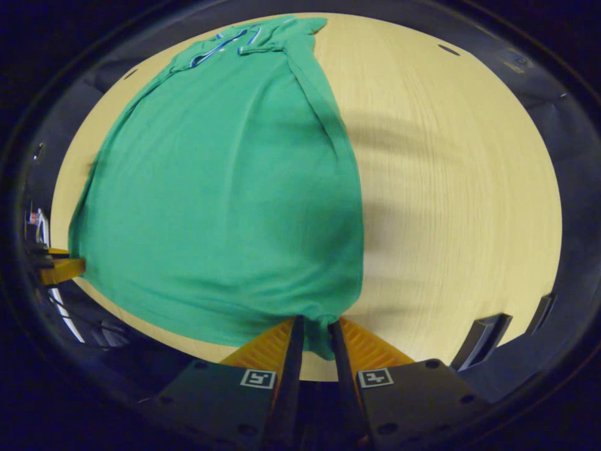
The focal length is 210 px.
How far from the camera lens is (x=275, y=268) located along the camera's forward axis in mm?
131

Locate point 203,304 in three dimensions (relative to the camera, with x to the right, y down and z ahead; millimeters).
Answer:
(-79, 70, 137)

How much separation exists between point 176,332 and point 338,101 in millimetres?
285

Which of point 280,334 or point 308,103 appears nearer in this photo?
point 280,334

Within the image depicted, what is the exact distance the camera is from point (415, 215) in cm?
12.8

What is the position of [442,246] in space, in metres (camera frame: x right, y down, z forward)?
(0.108, 0.017, 0.125)

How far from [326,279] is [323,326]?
0.04 metres

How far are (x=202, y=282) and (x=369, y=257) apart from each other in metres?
0.12

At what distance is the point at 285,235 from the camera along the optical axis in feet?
0.44

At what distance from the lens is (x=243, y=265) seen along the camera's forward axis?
0.13m

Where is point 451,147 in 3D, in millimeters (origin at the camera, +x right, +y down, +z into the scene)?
(131, -80, 128)

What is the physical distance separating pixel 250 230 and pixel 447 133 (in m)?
0.19

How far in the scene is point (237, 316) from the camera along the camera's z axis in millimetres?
135

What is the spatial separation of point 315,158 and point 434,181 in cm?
9.4

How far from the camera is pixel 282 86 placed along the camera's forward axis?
0.14m

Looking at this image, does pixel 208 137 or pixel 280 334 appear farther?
pixel 208 137

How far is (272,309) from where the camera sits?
0.13m

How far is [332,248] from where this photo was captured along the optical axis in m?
0.13

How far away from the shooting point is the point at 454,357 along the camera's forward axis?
0.12 metres
